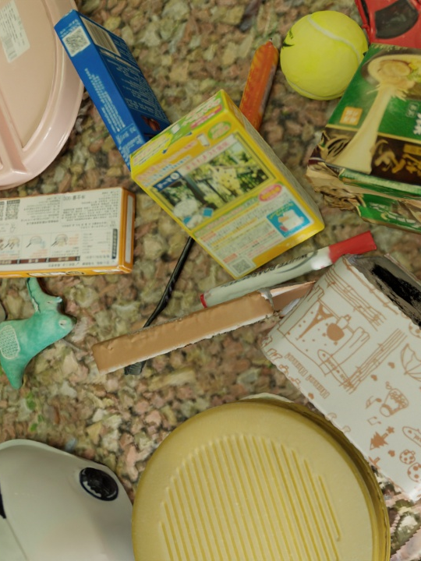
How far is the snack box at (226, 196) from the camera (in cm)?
54.6
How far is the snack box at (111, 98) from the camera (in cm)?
60.3
